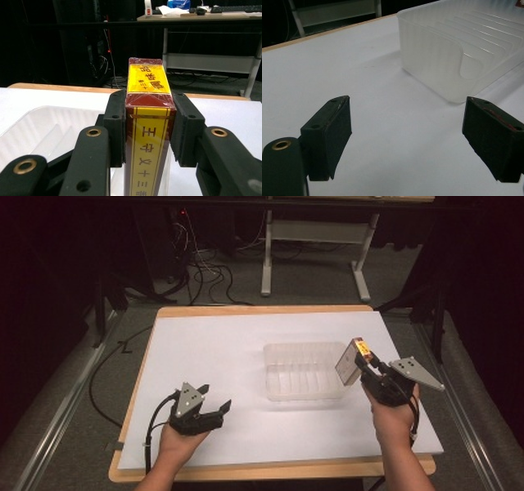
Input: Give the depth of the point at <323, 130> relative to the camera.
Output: about 66 mm
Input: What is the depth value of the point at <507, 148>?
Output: about 70 mm
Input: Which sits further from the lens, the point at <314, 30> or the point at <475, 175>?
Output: the point at <314, 30>
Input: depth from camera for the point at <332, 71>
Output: about 312 mm
